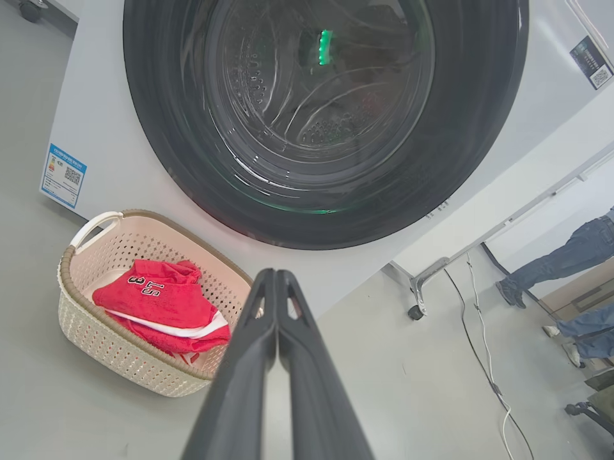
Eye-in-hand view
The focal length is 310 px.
[INFO] the point at column 308, row 38 depth value: 43 cm
[INFO] the point at column 117, row 174 camera range: 49 cm
[INFO] range to the point at column 27, row 301: 37 cm
[INFO] the point at column 426, row 134 camera distance: 43 cm
